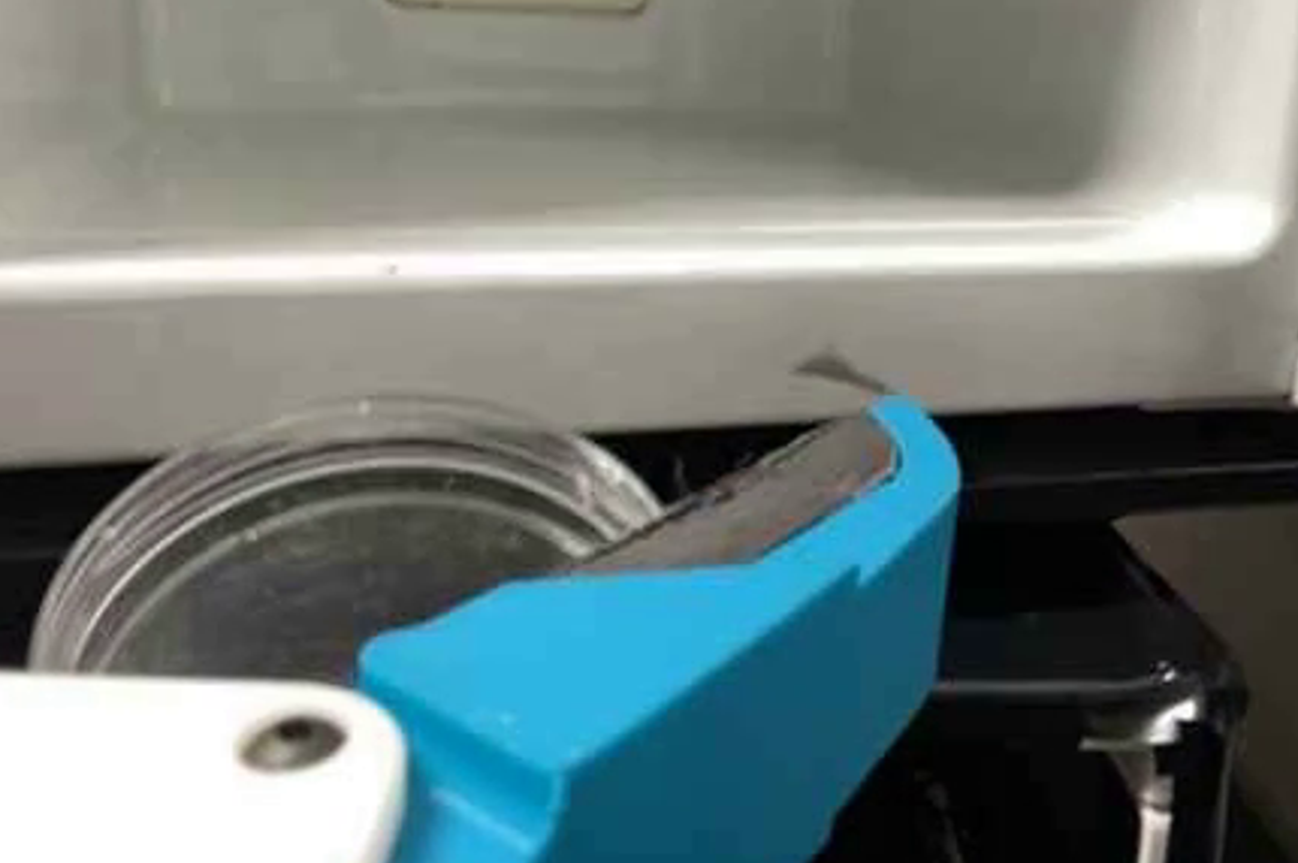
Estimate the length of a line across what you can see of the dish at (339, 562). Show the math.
Actual span ≈ 9.1 cm
Edges: (30, 637), (613, 458)
Span in pixels = √((613 - 30)² + (637 - 458)²) = 610 px
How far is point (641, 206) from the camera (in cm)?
32.7
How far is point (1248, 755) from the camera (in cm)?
41.8
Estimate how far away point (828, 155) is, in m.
0.46
